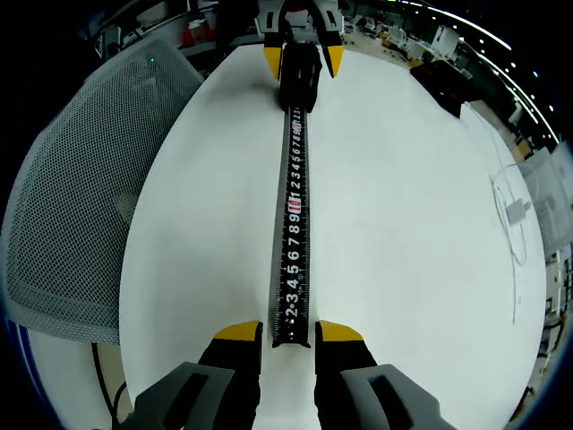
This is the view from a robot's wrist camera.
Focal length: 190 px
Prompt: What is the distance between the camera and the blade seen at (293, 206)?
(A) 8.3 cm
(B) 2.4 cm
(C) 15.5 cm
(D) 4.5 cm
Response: (C) 15.5 cm

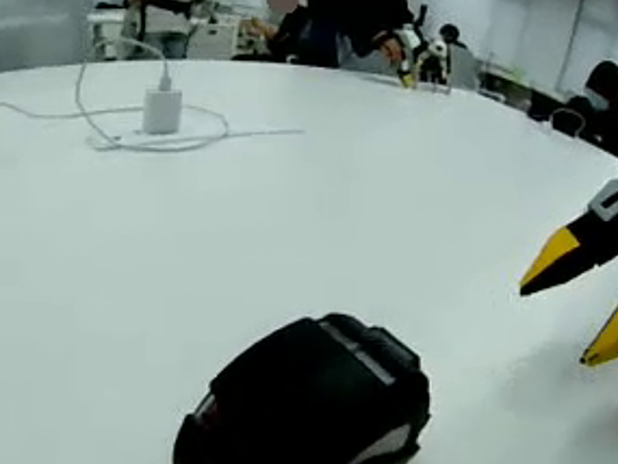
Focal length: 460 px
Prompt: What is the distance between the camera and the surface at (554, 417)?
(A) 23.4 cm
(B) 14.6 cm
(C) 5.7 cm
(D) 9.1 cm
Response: (A) 23.4 cm

